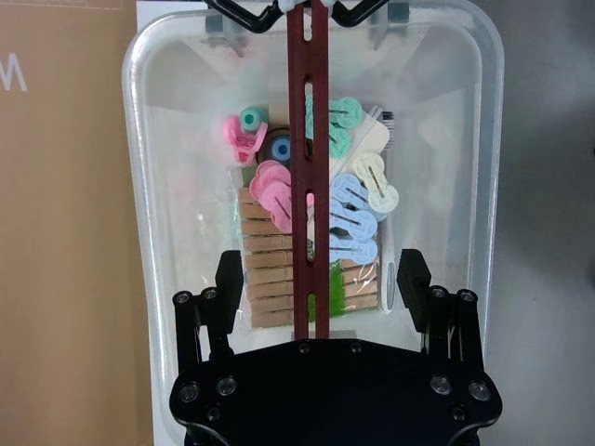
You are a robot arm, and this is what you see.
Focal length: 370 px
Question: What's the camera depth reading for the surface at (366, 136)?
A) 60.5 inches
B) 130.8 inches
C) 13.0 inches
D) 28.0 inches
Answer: C) 13.0 inches

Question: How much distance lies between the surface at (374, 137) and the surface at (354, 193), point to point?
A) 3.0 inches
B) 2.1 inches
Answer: B) 2.1 inches

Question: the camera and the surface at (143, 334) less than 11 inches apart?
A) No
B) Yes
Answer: A) No

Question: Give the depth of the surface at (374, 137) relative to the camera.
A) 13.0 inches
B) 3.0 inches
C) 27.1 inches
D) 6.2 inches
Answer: A) 13.0 inches

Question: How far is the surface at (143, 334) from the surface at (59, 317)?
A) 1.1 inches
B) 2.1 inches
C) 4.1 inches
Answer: C) 4.1 inches

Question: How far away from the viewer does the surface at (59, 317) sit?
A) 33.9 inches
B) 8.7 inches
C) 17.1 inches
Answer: C) 17.1 inches

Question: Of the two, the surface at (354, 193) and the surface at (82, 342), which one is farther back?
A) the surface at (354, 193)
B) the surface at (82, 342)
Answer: B) the surface at (82, 342)

